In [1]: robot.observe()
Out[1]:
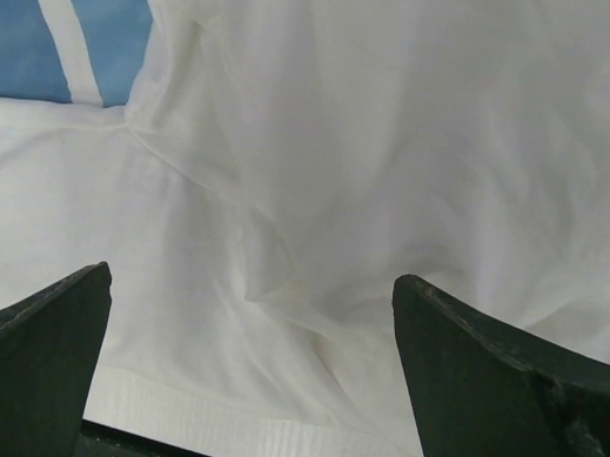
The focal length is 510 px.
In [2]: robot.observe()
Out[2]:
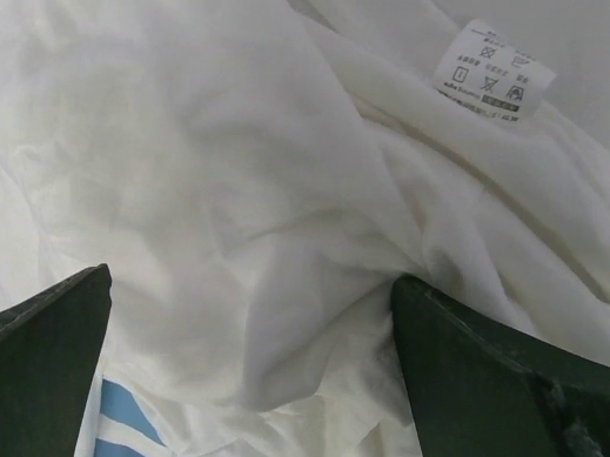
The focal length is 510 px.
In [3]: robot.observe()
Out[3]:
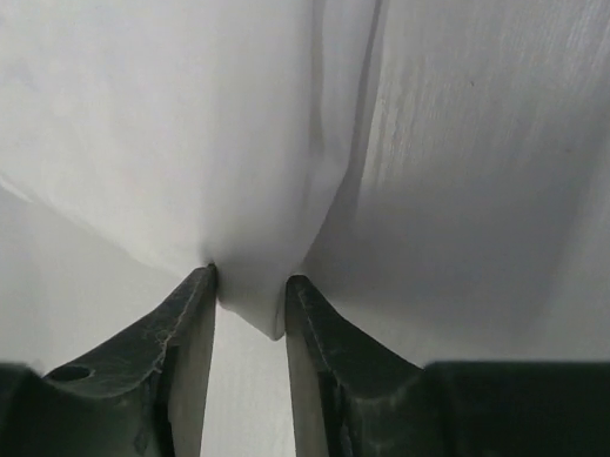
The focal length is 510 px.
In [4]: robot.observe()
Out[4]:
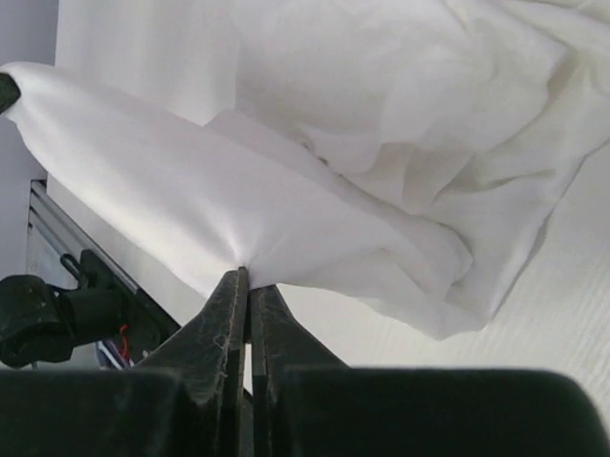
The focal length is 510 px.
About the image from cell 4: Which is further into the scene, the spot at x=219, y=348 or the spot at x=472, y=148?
spot at x=472, y=148

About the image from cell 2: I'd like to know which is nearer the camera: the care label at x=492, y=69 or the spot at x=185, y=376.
care label at x=492, y=69

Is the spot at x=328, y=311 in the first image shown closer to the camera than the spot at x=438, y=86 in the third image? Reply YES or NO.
NO

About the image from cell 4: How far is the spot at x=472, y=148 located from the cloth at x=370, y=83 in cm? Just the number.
7.3

